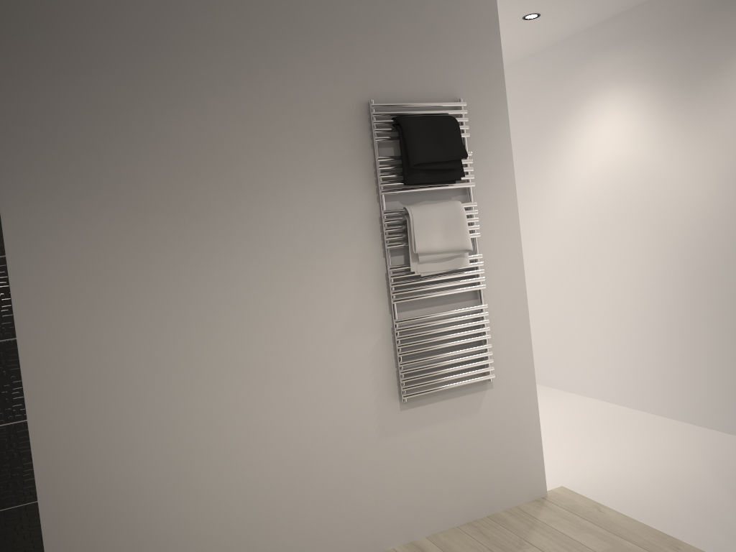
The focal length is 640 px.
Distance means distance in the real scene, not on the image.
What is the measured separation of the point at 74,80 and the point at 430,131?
138cm

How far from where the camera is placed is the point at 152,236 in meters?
2.33

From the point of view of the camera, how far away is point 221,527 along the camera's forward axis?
7.94ft

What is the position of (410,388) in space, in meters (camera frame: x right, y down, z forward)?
(0.18, 0.57, 2.71)

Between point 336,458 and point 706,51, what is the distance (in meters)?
2.88

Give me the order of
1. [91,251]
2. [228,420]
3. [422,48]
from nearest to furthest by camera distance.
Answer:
1. [91,251]
2. [228,420]
3. [422,48]

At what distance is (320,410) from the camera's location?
8.50 feet

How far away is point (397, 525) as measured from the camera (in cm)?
273

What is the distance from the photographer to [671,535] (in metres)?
2.58

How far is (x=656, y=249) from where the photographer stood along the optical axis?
3.90 meters

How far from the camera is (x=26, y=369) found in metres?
2.16

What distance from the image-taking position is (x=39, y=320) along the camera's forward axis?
218 cm

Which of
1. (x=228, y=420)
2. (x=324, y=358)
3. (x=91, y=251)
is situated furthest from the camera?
(x=324, y=358)

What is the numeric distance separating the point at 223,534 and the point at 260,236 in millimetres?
1147

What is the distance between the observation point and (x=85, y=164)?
2.24 metres

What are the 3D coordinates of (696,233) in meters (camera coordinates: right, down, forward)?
(1.88, -0.12, 3.64)

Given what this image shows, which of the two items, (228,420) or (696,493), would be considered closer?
(228,420)

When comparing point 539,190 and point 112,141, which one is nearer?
point 112,141

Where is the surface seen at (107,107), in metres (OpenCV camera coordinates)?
(-0.93, -0.53, 2.28)

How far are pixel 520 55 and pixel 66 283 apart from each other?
368cm

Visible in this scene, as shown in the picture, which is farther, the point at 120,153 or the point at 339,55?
the point at 339,55

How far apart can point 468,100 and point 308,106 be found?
0.77 metres

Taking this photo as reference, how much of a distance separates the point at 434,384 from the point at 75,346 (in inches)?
57.5
